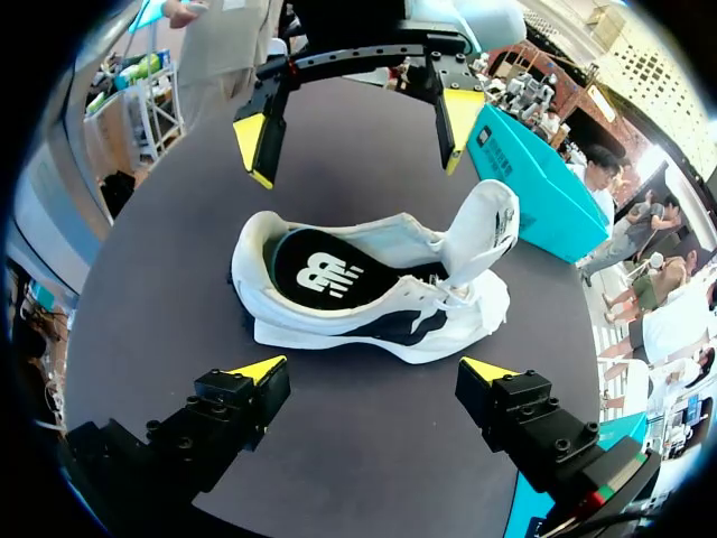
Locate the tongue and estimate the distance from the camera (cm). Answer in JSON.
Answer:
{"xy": [482, 241], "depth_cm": 15.1}

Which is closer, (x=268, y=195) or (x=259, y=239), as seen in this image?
(x=259, y=239)

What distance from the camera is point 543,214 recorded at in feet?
1.117

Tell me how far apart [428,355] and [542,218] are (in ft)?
1.130

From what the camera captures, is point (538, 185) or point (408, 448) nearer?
point (408, 448)

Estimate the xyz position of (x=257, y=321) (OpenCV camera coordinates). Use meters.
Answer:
(-0.103, 0.040, 0.187)

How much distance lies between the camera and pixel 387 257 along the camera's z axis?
0.201m

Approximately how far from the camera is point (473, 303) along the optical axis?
0.653ft

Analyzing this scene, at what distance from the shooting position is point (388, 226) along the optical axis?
0.591ft

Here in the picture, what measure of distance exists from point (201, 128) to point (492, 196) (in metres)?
0.534

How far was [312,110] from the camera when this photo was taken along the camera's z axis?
1.397 ft

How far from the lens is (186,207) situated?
237mm

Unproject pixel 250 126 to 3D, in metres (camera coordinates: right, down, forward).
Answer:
(-0.066, -0.080, 0.095)

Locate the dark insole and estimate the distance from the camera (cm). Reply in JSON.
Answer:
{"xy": [318, 274], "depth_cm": 17.4}

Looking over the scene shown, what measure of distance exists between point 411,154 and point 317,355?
41.0 centimetres

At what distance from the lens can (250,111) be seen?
0.321 ft

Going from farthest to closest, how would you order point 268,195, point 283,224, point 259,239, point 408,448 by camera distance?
point 268,195, point 408,448, point 283,224, point 259,239

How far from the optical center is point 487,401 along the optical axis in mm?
72

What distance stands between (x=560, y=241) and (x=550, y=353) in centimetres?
25.1
